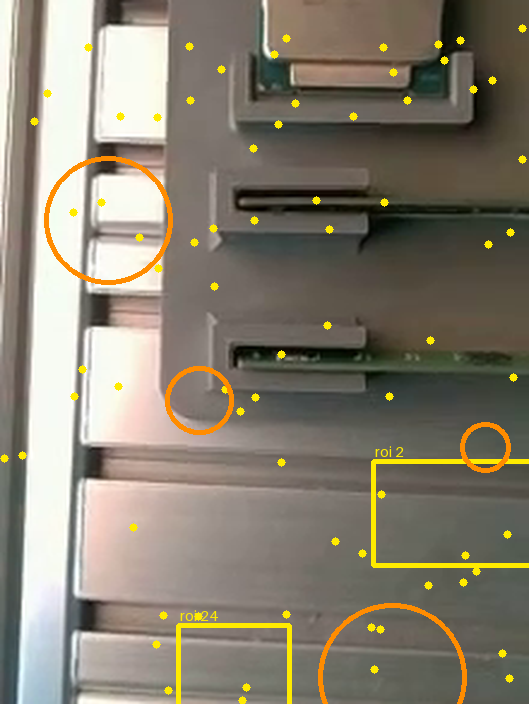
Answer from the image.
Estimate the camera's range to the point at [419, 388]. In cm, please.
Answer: 24.2 centimetres
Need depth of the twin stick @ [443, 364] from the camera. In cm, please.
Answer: 22.0 centimetres
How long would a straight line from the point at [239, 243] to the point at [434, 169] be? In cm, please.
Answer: 5.2 centimetres
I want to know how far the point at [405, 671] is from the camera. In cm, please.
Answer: 24.8 centimetres
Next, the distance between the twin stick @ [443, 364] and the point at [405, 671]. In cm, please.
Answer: 8.4 centimetres
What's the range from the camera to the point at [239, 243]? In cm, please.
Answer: 23.8 centimetres
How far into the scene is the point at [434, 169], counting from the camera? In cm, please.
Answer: 23.8 centimetres
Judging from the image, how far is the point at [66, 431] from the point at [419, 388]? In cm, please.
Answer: 9.2 centimetres
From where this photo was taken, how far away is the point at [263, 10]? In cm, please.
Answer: 22.6 centimetres
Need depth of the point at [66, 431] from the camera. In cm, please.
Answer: 24.9 centimetres
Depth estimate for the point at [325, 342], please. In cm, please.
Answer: 21.7 centimetres
